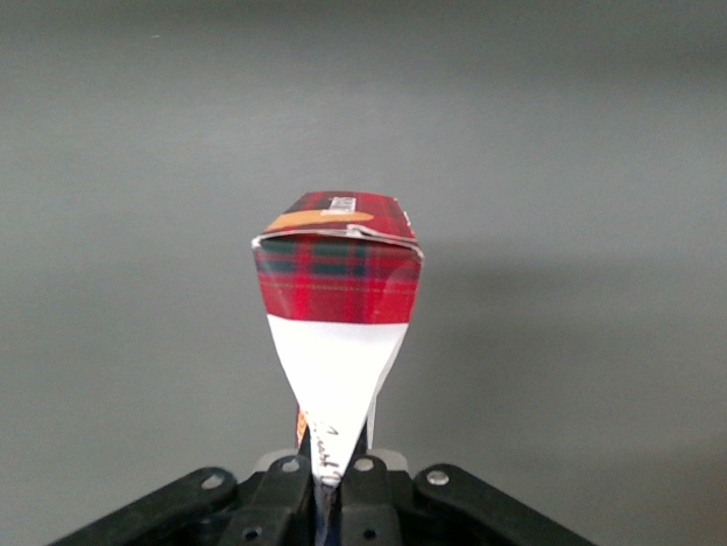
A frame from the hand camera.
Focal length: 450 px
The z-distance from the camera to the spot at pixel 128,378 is 53.9 cm.
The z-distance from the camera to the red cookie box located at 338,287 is 11.2 cm.
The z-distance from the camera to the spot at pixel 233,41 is 46.2 cm.
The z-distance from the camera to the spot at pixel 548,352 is 50.0 cm.
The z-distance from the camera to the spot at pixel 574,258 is 47.9 cm.
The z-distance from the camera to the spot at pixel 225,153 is 48.2 cm.
